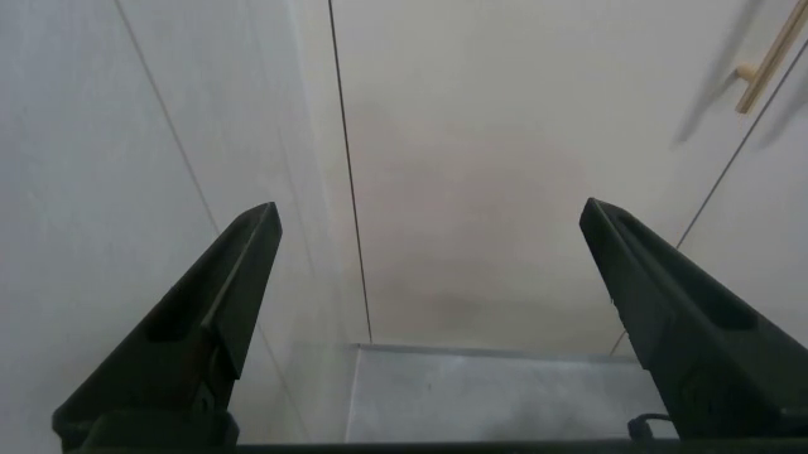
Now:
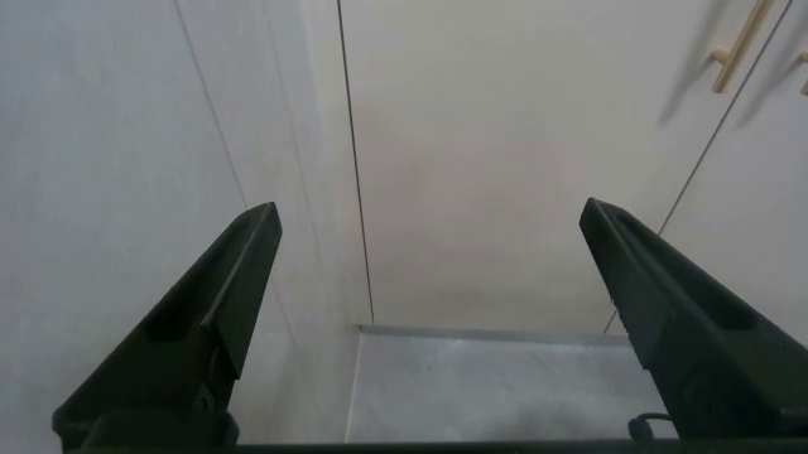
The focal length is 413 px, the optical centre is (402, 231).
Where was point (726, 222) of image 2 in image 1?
[743, 243]
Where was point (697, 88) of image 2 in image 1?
[717, 108]
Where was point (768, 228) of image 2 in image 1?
[787, 250]
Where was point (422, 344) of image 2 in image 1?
[421, 361]
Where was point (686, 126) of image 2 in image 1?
[704, 146]
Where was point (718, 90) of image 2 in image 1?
[743, 110]
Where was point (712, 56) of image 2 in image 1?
[736, 72]
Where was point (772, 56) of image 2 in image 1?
[801, 73]
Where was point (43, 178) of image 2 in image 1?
out of view
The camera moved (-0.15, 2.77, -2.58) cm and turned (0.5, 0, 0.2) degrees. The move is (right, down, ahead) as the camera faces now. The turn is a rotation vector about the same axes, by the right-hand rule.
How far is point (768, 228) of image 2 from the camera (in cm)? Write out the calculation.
Same point in image 1: (787, 250)
Lens distortion: small
With the camera's turn undone = (787, 250) rotated by (-0.5, 0, -0.2) degrees = (787, 252)
Disparity in y = 252 - 228 = 24 px
Pixels from centre = 252 - 231 = 21 px
Depth = (focal length · move down - pixels from centre · move ahead) / disparity = (413 · 2.77 - 21 · (-2.58)) / 24 = (1144.01 - (-54.18)) / 24 = 1198.19 / 24 = 49.9 cm
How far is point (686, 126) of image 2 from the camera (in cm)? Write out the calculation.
Same point in image 1: (704, 146)
Lens distortion: small
With the camera's turn undone = (704, 146) rotated by (-0.5, 0, -0.2) degrees = (703, 149)
Disparity in y = 149 - 126 = 23 px
Pixels from centre = 149 - 231 = -82 px
Depth = (focal length · move down - pixels from centre · move ahead) / disparity = (413 · 2.77 - (-82) · (-2.58)) / 23 = (1144.01 - 211.56) / 23 = 932.45 / 23 = 40.5 cm
